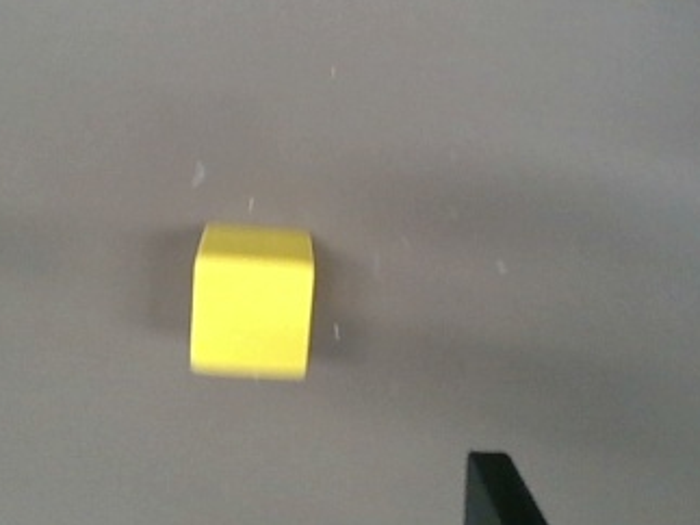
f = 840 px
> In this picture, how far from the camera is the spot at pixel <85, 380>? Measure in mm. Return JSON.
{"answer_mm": 412}
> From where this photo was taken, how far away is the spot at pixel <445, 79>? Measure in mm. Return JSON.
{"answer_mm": 373}
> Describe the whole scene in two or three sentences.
A single yellow block with slightly rounded edges rests on a grey surface, left of the middle of the view. The surface has soft shadows and a few small pale marks. A black, angled piece that is likely a gripper finger enters from the bottom edge, to the right of the block.
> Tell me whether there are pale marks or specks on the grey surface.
Yes, a few small pale marks are visible on it.
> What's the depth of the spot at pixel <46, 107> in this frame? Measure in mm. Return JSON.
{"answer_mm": 367}
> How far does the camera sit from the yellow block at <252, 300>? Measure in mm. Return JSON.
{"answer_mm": 351}
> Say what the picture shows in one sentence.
A yellow block sits on a plain grey surface, with a dark piece, probably part of the gripper, poking in at the bottom edge.
